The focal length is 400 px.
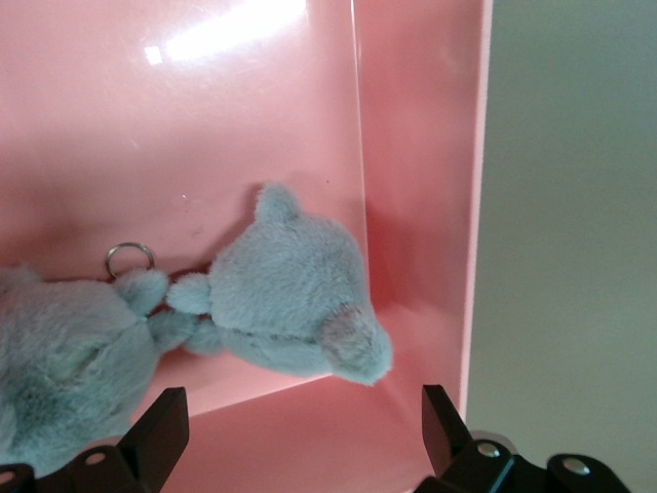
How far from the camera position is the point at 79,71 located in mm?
183

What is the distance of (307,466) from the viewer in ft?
0.775

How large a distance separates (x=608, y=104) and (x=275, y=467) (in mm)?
340

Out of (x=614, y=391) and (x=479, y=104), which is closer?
(x=479, y=104)

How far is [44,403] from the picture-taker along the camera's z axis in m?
0.160

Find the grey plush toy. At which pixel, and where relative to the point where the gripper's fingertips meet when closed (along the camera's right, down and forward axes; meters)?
(292, 299), offset (-0.008, -0.035, 0.026)

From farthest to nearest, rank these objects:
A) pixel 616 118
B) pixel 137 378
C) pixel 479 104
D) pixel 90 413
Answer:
pixel 616 118
pixel 137 378
pixel 90 413
pixel 479 104

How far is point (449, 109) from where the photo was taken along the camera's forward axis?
160mm

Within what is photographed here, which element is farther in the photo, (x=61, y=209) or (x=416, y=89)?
(x=61, y=209)

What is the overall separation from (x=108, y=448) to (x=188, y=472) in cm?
15.4

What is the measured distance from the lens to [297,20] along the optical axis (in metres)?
0.204

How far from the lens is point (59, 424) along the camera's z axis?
16.5 centimetres

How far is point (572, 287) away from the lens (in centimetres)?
35.0

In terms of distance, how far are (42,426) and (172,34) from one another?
183mm

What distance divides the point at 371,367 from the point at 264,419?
0.447 feet

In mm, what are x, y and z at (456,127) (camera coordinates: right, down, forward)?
(50, -48, 159)

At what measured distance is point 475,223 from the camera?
0.164 m

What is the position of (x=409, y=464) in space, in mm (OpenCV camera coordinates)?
(46, 128, 233)
